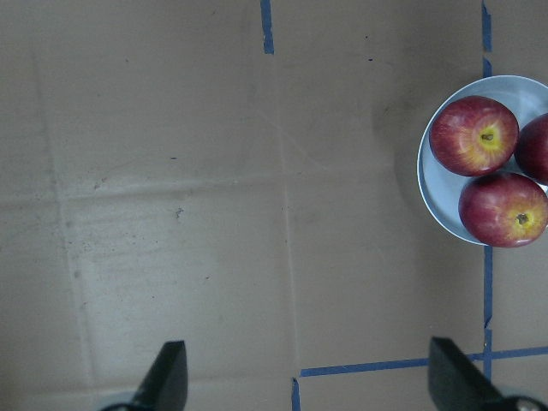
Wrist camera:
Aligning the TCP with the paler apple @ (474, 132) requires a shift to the right.
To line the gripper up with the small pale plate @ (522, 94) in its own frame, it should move 25.1 centimetres to the right and 15.0 centimetres up.
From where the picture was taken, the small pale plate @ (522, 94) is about 42.5 centimetres away.
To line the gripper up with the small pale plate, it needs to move 25.1 centimetres to the right.
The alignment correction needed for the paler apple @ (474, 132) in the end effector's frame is 17.1 centimetres to the right and 10.5 centimetres up.
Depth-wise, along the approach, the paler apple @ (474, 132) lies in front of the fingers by 22.2 centimetres.
